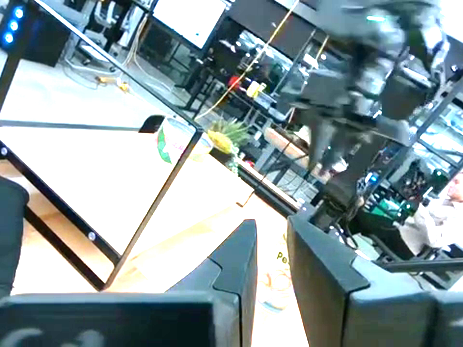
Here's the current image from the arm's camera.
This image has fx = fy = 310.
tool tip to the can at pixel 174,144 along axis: 0.384m
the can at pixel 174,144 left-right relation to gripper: Left
